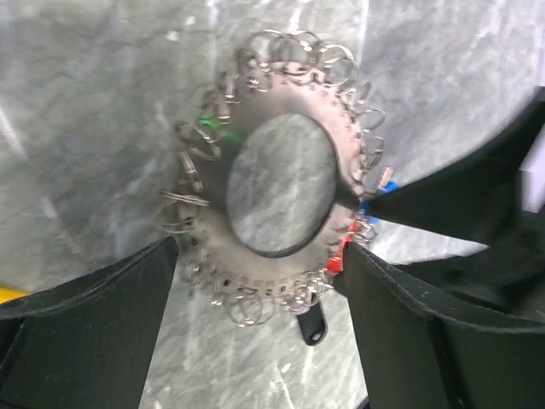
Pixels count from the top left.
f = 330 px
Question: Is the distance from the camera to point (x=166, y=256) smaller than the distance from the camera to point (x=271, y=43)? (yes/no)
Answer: yes

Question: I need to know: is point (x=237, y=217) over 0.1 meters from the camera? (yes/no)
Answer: yes

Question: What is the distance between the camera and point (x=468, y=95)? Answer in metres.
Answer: ~0.331 meters

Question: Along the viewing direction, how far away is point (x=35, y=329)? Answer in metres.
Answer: ~0.062 meters

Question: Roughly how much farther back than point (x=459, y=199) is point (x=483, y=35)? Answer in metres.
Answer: ~0.115 meters

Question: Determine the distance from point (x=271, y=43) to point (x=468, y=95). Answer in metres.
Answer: ~0.257 meters

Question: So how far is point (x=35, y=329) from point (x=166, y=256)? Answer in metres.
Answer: ~0.074 meters

